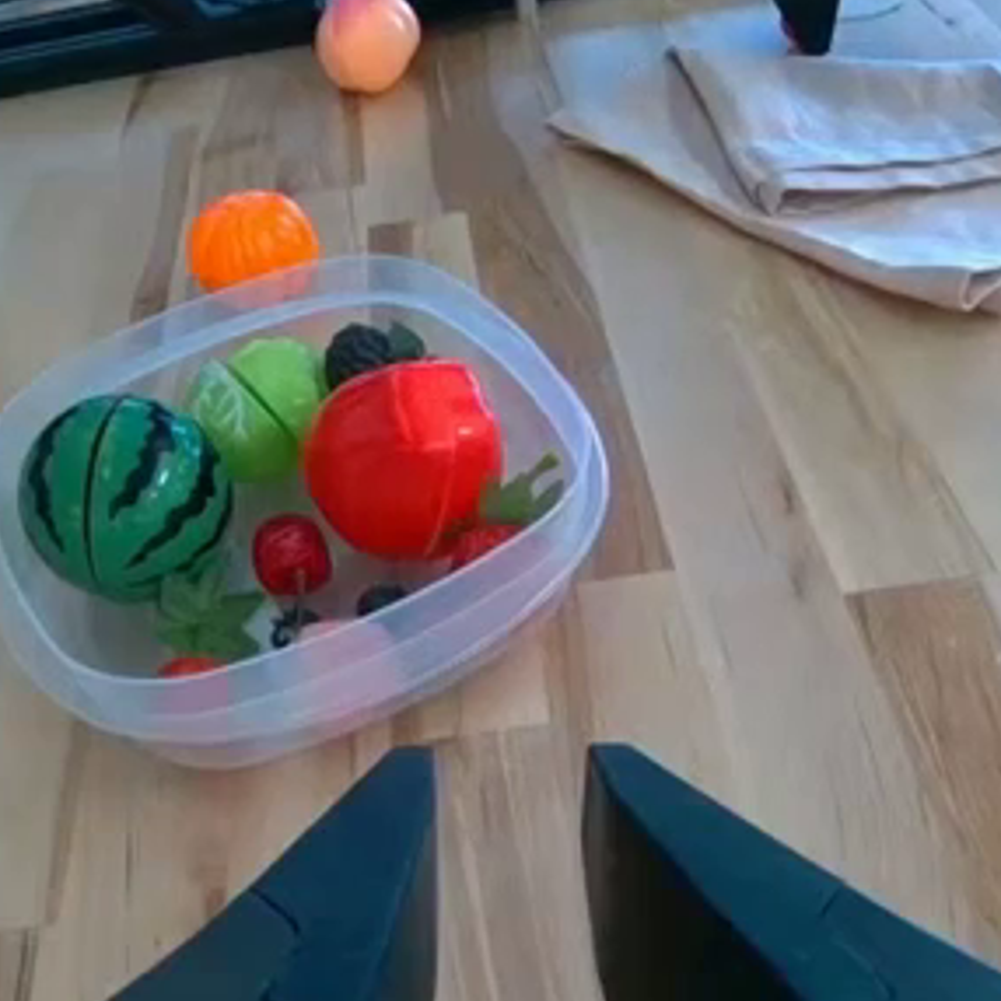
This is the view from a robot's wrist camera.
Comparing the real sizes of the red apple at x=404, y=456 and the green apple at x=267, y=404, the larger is the red apple.
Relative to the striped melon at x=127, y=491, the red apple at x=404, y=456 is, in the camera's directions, 74 mm right, 9 mm up and 1 mm forward.
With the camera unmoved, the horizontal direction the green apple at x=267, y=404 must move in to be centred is right.
